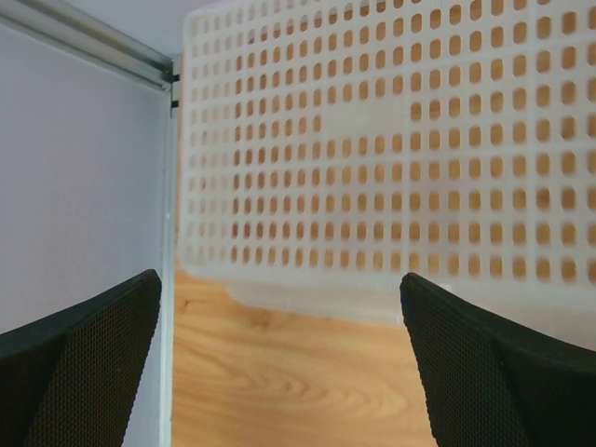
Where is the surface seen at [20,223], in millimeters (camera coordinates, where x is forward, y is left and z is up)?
(336, 242, 0)

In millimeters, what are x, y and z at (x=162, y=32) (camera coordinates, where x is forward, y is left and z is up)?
(391, 134, 189)

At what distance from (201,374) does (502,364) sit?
36.7 centimetres

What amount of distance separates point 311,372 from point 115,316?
0.266 m

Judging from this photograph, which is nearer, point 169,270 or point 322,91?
point 322,91

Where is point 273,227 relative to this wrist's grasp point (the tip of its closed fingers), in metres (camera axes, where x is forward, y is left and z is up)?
(0.101, 0.008, 0.017)

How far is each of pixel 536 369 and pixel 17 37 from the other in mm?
424

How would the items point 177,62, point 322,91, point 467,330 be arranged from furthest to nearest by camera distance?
point 177,62, point 322,91, point 467,330

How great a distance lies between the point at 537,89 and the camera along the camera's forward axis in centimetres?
18.7

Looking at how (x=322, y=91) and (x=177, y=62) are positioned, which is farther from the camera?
(x=177, y=62)

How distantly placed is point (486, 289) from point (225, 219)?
0.158 m

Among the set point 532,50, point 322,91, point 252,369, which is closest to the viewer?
point 532,50

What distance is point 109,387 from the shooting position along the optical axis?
0.102 metres

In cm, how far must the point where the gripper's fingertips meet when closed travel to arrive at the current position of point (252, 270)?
10.8

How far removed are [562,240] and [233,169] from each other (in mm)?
185

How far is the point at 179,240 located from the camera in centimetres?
28.1

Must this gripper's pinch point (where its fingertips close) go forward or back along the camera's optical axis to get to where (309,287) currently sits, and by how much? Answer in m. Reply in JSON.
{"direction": "forward", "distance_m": 0.090}

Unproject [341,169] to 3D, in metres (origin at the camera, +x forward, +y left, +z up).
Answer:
(0.230, -0.024, 0.030)

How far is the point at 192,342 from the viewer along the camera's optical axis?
40.5 cm

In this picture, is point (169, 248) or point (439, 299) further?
point (169, 248)

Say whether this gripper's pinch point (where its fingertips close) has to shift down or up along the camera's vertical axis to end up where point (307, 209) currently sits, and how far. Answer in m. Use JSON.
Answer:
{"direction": "up", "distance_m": 0.028}

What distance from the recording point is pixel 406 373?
1.012 feet

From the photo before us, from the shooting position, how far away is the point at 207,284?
398 millimetres

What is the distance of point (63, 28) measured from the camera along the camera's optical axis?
35.0 cm

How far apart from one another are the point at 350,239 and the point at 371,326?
0.406ft

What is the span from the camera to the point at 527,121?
0.188 meters

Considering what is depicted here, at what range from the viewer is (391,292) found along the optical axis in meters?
0.216
